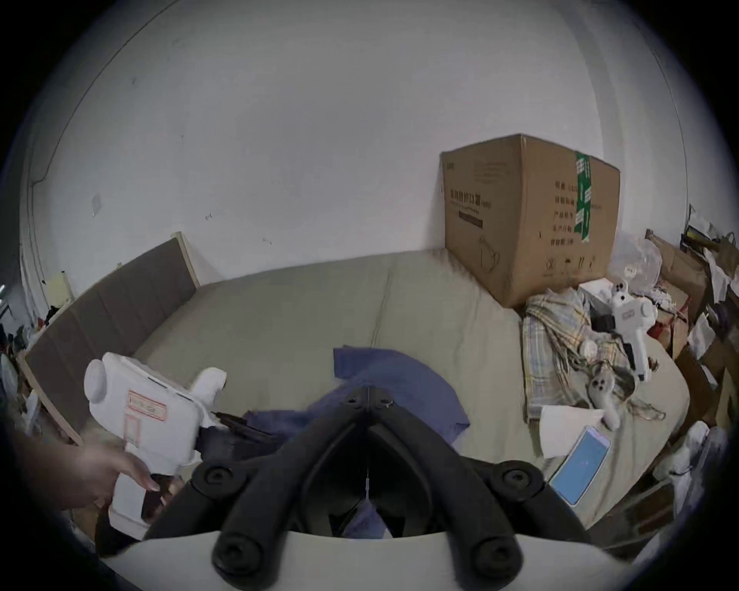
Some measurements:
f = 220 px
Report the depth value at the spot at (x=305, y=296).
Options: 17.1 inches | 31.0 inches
31.0 inches
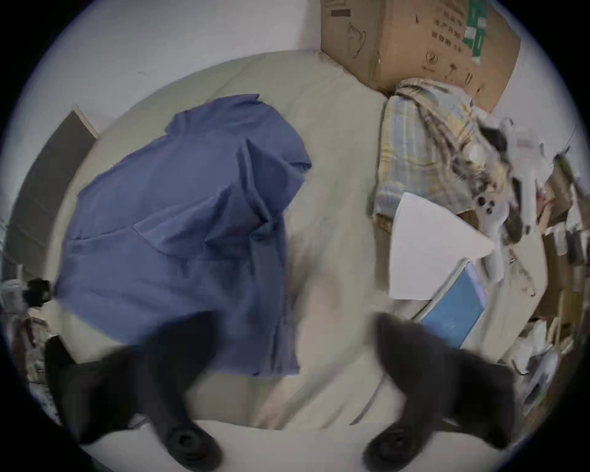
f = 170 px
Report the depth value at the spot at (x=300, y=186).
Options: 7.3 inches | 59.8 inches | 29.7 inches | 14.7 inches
7.3 inches
